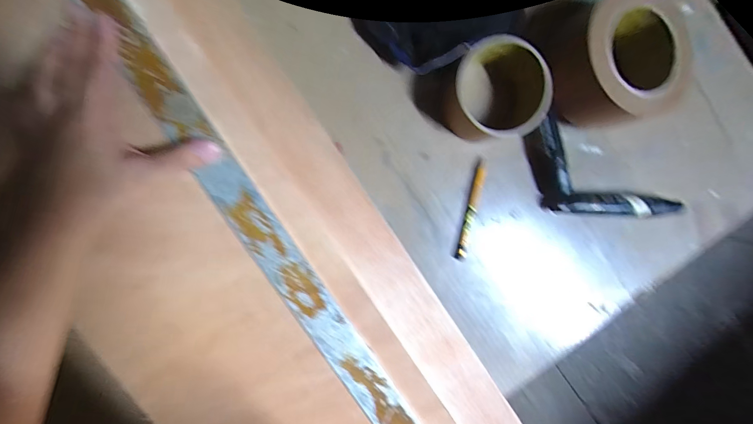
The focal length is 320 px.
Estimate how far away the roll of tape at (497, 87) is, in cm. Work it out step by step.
Edge pixels: (442, 98), (552, 98)
Physical size parallel to the image plane ≈ 10.1 cm
Size in the image = 552 - 442 = 110 px
Distance = focal length · physical size / size in the image = 320 · 10.1 / 110 = 29.4 cm
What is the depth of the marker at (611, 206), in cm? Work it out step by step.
Edge pixels: (540, 199), (683, 208)
Physical size parallel to the image plane ≈ 14.4 cm
Size in the image = √((683 - 540)² + (208 - 199)²) = 143 px
Distance = focal length · physical size / size in the image = 320 · 14.4 / 143 = 32.2 cm
